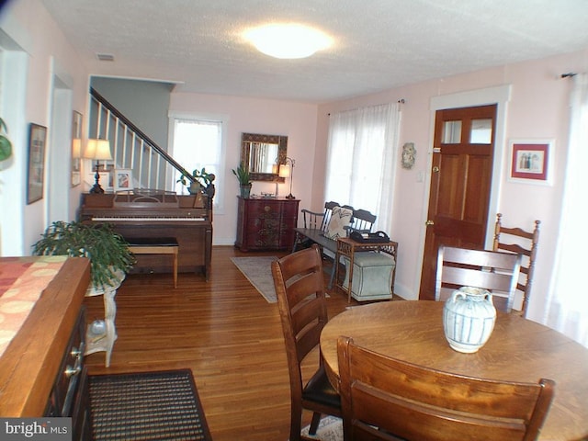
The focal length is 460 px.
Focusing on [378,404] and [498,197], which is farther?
[498,197]

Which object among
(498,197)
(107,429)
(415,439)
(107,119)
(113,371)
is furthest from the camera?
(107,119)

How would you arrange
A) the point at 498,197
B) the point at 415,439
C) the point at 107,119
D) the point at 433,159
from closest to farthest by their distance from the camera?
the point at 415,439, the point at 498,197, the point at 433,159, the point at 107,119

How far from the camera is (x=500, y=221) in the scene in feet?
12.3

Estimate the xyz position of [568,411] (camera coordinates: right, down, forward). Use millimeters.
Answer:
(766, 532, 1284)

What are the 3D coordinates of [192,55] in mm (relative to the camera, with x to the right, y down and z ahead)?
(-893, -1450, 4043)

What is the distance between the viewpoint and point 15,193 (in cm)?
249

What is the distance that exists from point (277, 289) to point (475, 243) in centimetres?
281

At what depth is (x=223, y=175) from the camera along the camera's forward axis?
22.6 feet

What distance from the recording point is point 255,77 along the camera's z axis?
16.4 feet

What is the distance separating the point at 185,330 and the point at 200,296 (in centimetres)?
90

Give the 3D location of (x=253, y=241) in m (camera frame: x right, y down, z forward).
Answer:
(-0.59, 0.30, 6.69)

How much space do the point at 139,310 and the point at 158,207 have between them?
132cm

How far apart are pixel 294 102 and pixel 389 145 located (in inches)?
93.4

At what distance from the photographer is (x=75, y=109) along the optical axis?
421cm

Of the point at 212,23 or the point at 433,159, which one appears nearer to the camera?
the point at 212,23

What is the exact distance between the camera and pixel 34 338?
3.39 feet

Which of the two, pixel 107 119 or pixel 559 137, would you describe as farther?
pixel 107 119

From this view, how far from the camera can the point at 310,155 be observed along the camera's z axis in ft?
24.1

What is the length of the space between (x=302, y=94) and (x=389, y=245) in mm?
2495

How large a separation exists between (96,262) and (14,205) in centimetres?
53

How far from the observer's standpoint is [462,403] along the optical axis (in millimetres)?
1002

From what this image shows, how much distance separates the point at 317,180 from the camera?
23.6ft
